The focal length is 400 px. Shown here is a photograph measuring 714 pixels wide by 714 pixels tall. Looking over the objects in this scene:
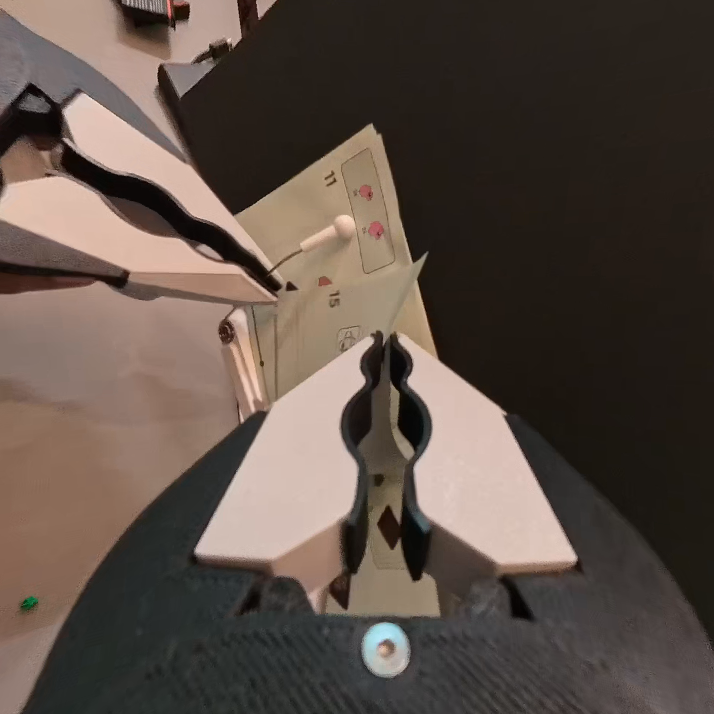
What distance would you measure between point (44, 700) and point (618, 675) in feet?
0.227

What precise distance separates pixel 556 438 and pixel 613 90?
117 mm

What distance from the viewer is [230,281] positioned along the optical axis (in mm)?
184

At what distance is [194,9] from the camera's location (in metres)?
0.423

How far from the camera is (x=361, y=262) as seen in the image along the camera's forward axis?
184mm

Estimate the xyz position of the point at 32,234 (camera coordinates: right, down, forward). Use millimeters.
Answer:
(-108, -41, 146)

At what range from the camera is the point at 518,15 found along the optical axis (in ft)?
0.462

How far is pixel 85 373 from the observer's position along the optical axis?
0.317 meters

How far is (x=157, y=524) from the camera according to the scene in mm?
71

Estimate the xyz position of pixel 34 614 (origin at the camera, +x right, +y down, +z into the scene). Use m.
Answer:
(-0.209, 0.169, 0.274)

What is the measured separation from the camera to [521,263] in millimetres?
146

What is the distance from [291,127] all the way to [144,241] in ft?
0.308

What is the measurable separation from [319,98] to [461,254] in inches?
4.16

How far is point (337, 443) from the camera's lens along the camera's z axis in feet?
0.282

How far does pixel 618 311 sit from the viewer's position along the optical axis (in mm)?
128

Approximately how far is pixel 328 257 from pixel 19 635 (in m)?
0.312

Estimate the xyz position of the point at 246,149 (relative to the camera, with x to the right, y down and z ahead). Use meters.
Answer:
(-0.057, -0.110, 0.223)

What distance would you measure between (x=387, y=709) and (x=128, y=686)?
30 mm
